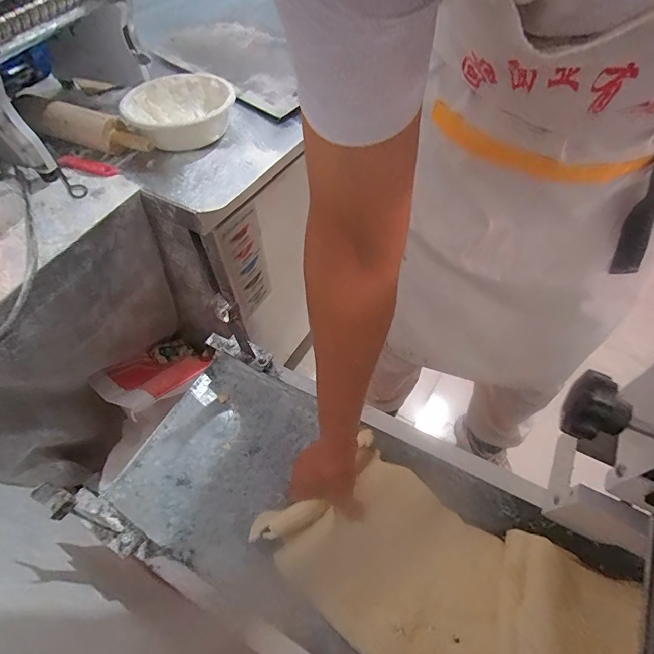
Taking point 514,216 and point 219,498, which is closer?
point 514,216

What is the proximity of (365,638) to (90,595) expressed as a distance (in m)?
0.370

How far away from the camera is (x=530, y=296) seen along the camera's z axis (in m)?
0.591

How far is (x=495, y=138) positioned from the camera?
42.7cm

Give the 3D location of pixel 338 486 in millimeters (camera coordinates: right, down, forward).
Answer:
(14, 209, 508)

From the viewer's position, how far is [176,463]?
0.666 meters

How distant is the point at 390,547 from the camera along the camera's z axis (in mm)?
570

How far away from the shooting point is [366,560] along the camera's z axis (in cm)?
55.9

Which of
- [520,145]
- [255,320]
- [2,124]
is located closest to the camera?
[520,145]

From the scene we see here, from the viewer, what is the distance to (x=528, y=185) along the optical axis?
0.466m

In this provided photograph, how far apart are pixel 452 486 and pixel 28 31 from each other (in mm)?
965

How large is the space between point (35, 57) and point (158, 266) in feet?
1.320

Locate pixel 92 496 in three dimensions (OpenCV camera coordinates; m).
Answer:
(-0.354, 0.256, 0.577)

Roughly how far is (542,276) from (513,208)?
0.410 feet

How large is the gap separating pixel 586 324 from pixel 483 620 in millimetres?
443

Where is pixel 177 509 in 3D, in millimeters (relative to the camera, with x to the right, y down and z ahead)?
(-242, 295, 621)

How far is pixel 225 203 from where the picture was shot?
621 millimetres

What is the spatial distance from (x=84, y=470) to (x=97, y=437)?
3.55 inches

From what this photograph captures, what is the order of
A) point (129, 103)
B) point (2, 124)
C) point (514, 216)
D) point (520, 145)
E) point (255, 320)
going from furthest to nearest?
point (255, 320), point (129, 103), point (2, 124), point (514, 216), point (520, 145)

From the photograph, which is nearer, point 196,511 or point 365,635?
point 365,635

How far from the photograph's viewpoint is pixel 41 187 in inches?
26.16

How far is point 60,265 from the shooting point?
0.583m
